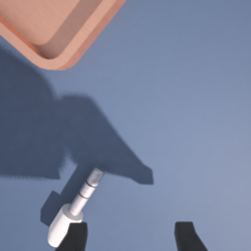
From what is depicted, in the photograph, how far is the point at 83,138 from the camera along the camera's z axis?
129 millimetres

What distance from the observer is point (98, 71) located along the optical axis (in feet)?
0.398

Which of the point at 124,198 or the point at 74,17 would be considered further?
the point at 124,198

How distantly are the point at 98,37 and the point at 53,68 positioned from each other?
27mm

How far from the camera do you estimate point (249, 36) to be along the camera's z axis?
11.2 centimetres

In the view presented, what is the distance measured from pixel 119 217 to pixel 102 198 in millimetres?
15

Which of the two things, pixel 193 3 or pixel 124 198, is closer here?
pixel 193 3

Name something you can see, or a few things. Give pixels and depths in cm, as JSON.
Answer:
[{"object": "plug", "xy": [74, 208], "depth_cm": 12.7}]

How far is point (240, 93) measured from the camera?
4.63 inches

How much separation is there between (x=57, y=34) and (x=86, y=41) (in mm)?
18

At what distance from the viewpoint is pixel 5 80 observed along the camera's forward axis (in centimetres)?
12.6

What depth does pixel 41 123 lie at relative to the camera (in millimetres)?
129

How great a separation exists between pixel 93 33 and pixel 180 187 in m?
0.091

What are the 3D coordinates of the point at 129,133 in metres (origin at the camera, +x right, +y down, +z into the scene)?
(0.002, 0.004, 0.126)

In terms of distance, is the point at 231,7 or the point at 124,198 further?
the point at 124,198

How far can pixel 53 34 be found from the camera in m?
0.116

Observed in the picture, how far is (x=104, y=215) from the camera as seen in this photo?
0.137 m

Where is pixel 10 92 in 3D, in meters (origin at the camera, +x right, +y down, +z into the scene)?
(-0.060, -0.017, 0.127)
